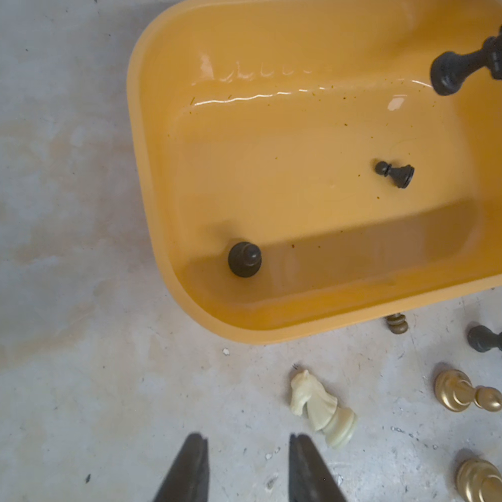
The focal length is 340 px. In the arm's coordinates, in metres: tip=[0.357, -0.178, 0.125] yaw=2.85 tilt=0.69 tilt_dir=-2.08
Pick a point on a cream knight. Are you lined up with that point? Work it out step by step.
Cream knight: at (322, 408)
Spot straight below the gripper: (203, 380)
Offset right in the image ≈ 0.069 m
Offset up in the image ≈ -0.014 m
Image right, in the arm's axes = (cos(yaw), sin(yaw)) = (cos(2.85), sin(2.85)) = (-0.958, 0.287)
Image up, in the arm's axes = (-sin(yaw), cos(yaw)) = (-0.287, -0.958)
Move = offset right × image right + offset up × image up = 0.069 × (-0.958, 0.287) + (-0.014) × (-0.287, -0.958) = (-0.062, 0.033) m
New position = tip + move = (0.357, -0.178) + (-0.062, 0.033) = (0.295, -0.145) m
Distance to move = √((-0.062)² + 0.033²) = 0.070 m
Lined up (within 0.02 m)? 0.070 ≥ 0.02, so no
